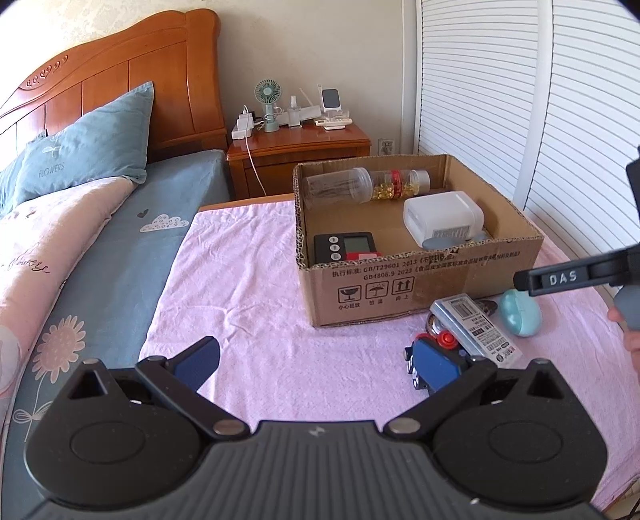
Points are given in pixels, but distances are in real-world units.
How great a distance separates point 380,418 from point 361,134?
950 mm

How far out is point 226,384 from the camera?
0.24m

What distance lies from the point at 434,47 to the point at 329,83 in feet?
1.56

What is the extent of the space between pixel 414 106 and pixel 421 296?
4.080 ft

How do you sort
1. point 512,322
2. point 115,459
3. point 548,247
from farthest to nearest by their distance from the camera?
point 548,247
point 512,322
point 115,459

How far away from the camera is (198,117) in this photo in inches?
37.18

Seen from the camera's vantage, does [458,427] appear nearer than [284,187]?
Yes

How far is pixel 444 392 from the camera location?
7.1 centimetres

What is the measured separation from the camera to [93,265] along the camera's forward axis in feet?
1.73

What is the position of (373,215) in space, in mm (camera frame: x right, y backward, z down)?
(79, -406, -73)

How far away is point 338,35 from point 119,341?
1.29 m

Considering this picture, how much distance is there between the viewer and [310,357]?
0.26 m

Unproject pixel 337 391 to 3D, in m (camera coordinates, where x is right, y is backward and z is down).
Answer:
(0.018, -0.233, 0.102)

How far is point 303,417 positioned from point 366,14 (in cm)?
138.8

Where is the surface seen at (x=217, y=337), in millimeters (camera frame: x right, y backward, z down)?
(-99, -281, 69)

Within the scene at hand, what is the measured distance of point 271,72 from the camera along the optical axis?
40.66 inches

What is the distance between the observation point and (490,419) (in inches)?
2.17

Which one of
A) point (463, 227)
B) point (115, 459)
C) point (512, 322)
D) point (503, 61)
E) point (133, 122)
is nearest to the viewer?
point (115, 459)

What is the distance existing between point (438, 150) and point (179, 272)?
43.50 inches

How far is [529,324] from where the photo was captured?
23.8cm

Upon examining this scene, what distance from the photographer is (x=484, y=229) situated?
1.158 ft

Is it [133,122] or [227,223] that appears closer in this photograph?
[227,223]

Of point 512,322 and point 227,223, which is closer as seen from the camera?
point 512,322
